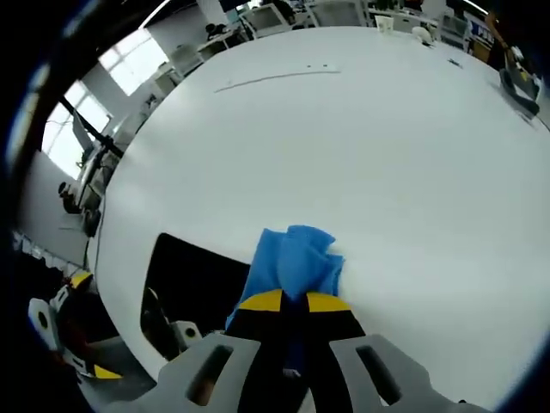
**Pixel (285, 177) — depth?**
18.3 centimetres

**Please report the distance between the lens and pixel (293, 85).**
26.0 centimetres

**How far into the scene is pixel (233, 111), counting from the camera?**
27.5 centimetres

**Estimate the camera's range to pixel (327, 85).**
23.7 centimetres

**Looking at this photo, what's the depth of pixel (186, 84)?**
52.6 centimetres

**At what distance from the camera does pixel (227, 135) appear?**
24.7 centimetres

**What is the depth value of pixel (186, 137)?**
29.4 centimetres

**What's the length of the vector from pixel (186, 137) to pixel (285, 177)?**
24.9 centimetres

